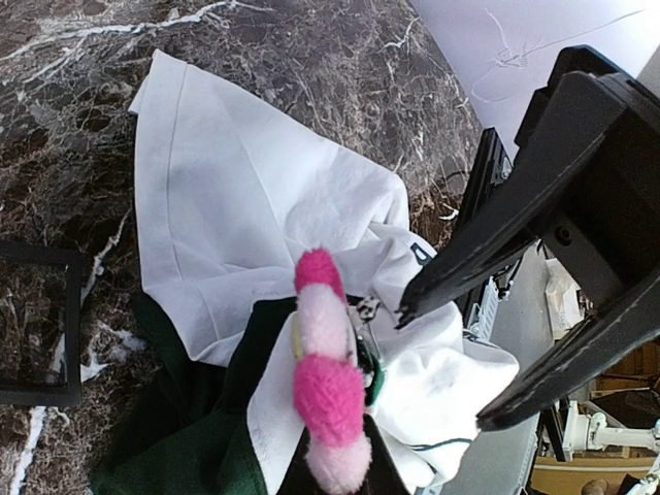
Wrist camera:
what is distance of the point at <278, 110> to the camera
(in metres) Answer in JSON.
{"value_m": 0.232}

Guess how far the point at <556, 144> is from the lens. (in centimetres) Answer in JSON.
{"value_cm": 7.1}

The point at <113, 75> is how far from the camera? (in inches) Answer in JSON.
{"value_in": 6.5}

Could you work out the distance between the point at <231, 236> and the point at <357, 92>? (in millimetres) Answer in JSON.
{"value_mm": 212}

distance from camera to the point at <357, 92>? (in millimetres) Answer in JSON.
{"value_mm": 325}

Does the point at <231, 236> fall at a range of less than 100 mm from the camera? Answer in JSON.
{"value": false}

